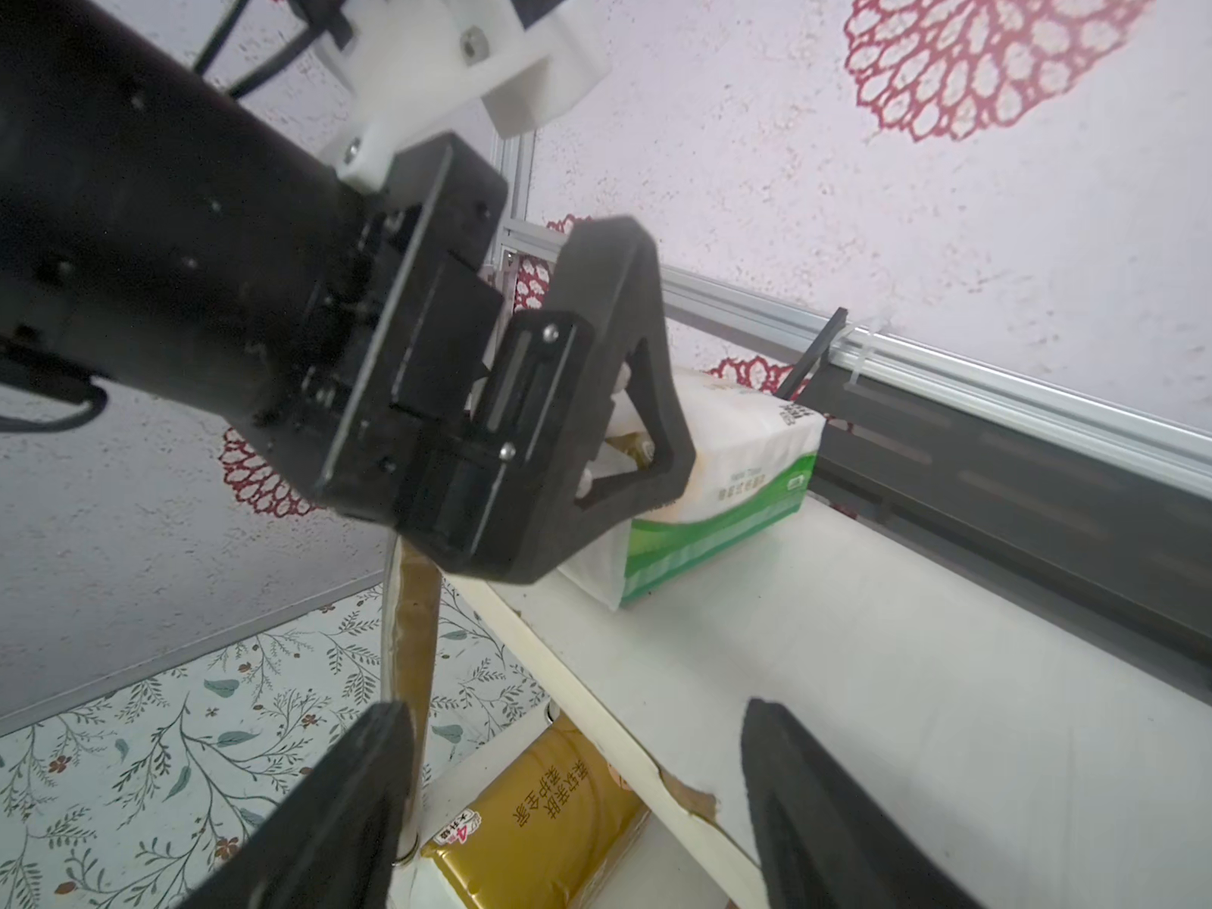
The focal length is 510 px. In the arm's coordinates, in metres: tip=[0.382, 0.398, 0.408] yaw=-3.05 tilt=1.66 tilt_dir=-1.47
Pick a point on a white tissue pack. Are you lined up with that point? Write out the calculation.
White tissue pack: at (755, 437)
Where the gripper would land if lowered vertically: (546, 893)
Gap right in the image: about 0.068 m
Gap up in the image: about 0.119 m
Image right, in the arm's axes = (cos(yaw), sin(yaw)) = (cos(-3.05), sin(-3.05)) = (-0.996, -0.091)
Image up, in the arm's axes = (-sin(yaw), cos(yaw)) = (0.091, -0.996)
Move = gap right * image right + gap up * image up = 0.068 * (-0.996, -0.091) + 0.119 * (0.091, -0.996) = (-0.057, -0.125) m
New position = tip + move = (0.382, 0.398) + (-0.057, -0.125) = (0.325, 0.273) m
Distance to move = sqrt((-0.057)^2 + (-0.125)^2) = 0.137 m
Lined up (within 0.02 m)? 0.137 >= 0.02, so no
